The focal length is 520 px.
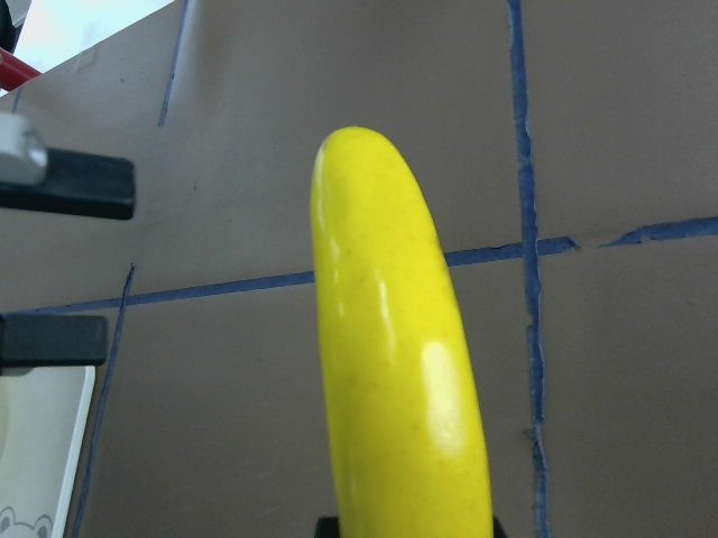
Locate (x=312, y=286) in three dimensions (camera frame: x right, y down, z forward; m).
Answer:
(-0.037, 0.015, 0.404)

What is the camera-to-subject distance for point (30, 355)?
0.600 ft

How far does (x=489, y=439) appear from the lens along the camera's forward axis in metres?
0.301

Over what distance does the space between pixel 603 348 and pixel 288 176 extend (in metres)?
0.288

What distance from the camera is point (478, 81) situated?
383mm

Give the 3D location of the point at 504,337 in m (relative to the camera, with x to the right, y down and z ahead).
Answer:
(0.087, 0.043, 0.315)

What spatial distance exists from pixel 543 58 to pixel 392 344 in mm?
319

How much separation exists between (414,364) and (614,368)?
0.699ft

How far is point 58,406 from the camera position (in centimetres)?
52.3

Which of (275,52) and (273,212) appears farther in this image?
(275,52)

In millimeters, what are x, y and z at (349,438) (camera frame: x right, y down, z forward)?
(-2, 38, 114)

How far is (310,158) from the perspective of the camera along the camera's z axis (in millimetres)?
448

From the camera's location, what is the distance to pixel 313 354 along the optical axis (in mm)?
384

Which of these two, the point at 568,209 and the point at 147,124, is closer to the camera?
the point at 568,209

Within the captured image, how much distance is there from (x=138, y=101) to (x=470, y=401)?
64.1 centimetres

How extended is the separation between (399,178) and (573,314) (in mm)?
201

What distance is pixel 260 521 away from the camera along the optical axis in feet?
1.193

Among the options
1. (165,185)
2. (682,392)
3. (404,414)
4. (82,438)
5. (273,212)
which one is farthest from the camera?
(165,185)

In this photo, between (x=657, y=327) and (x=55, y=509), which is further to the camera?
(x=55, y=509)

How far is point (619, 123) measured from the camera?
1.046 ft

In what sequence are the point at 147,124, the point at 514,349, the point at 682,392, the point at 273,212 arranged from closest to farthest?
the point at 682,392 → the point at 514,349 → the point at 273,212 → the point at 147,124

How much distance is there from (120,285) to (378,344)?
0.491 m

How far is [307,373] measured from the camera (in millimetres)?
381
